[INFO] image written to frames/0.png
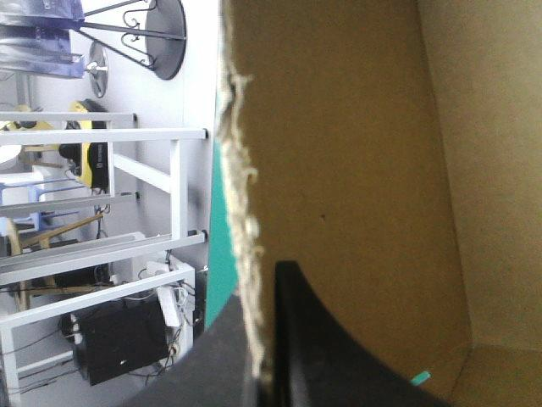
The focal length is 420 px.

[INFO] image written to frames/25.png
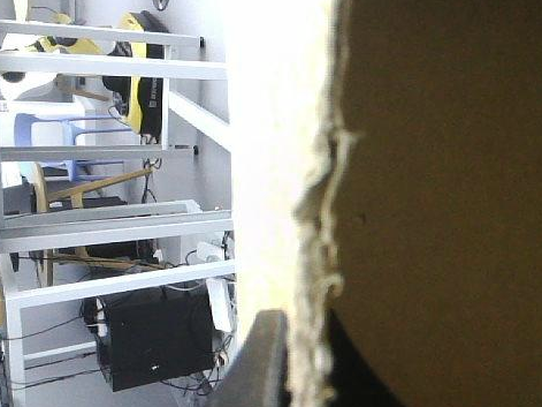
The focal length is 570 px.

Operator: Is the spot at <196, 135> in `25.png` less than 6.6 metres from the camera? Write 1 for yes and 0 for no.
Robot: 1
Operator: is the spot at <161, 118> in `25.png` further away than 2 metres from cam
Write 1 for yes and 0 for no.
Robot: 1
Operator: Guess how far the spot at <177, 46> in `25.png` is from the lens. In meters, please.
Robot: 3.47 metres
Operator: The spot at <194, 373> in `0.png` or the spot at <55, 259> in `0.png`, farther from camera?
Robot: the spot at <55, 259> in `0.png`
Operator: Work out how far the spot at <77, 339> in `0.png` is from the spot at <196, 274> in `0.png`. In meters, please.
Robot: 0.81 metres
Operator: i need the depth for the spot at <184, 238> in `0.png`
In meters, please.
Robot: 2.75 metres
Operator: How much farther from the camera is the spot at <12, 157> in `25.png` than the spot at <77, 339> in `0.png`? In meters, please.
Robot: 0.94 metres
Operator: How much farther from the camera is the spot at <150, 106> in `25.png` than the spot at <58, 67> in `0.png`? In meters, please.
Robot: 1.25 metres
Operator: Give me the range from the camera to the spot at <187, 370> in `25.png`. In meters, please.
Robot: 2.85 metres
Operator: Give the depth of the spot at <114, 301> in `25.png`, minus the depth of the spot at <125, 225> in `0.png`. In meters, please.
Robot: -1.18 metres
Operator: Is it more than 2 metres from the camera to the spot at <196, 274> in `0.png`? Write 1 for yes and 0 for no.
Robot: 1
